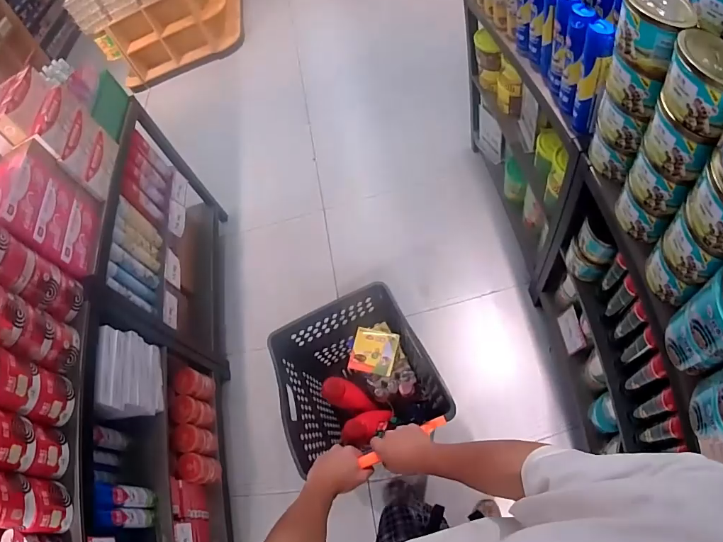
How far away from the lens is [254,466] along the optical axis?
1.554 metres

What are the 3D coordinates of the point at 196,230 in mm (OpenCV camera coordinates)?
(-696, -164, 1764)

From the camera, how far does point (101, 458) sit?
3.432 feet

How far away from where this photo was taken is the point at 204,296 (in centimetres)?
168.1

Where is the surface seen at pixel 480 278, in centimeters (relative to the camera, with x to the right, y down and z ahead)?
(46.6, 3.5, 168.2)

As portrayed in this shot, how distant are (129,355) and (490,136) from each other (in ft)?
4.993

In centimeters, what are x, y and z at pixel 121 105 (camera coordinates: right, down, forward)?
(-81.4, -55.2, 125.5)

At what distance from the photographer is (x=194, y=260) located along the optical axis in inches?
66.95

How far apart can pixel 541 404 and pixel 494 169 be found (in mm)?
941

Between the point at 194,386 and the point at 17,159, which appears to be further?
the point at 194,386

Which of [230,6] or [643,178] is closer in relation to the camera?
[643,178]

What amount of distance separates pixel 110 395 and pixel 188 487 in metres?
0.498

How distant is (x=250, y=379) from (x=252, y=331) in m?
0.196

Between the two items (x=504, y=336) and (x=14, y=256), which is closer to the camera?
(x=14, y=256)

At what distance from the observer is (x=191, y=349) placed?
1.473 m

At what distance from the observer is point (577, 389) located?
4.268 feet

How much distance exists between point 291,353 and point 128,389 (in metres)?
0.493

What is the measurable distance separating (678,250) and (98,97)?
1.569 metres

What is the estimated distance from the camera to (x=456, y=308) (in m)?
1.661

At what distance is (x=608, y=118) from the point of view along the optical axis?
712 mm

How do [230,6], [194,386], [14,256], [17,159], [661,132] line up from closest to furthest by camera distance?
[661,132] → [14,256] → [17,159] → [194,386] → [230,6]

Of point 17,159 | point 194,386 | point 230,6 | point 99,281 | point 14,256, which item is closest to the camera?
point 14,256

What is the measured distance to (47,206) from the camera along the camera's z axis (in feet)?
2.938
